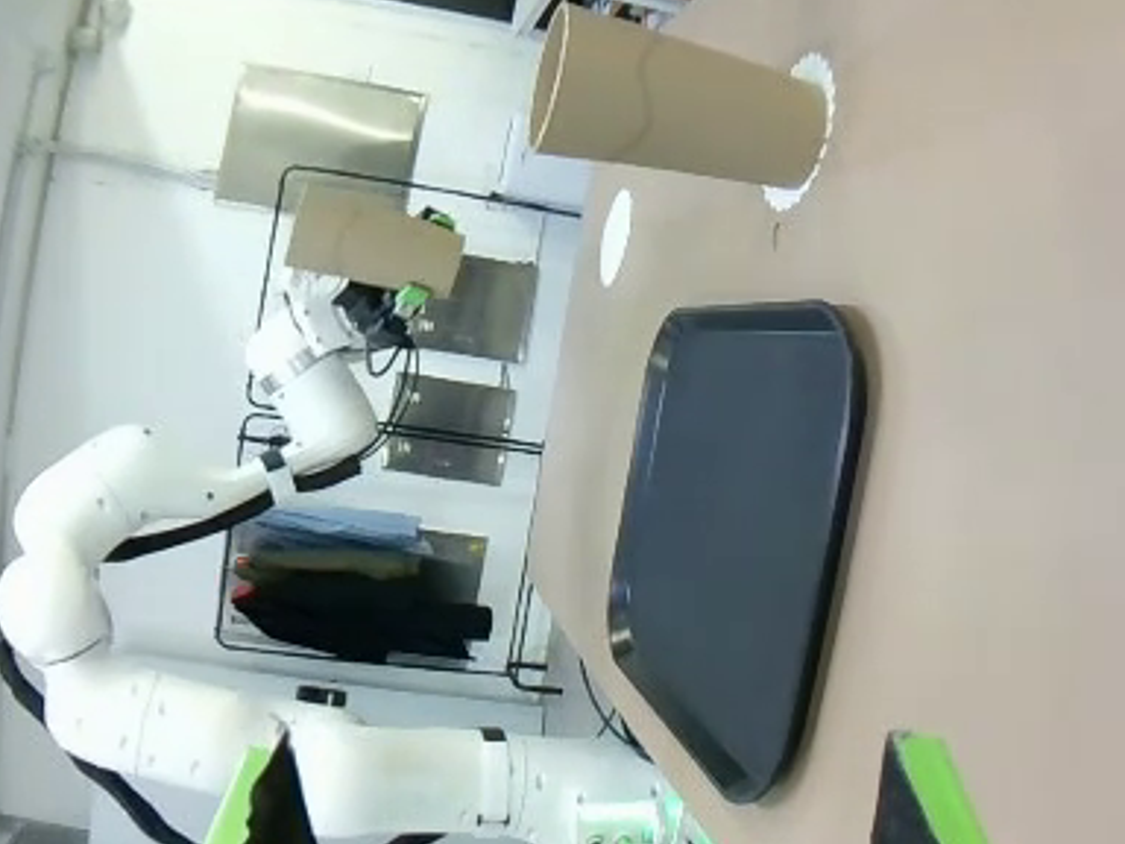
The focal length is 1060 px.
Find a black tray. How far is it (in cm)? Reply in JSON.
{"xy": [751, 423], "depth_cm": 60.9}
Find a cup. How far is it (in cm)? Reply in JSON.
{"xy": [628, 95], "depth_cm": 53.8}
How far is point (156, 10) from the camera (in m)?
4.065
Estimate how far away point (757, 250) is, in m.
0.649
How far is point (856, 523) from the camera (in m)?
0.483
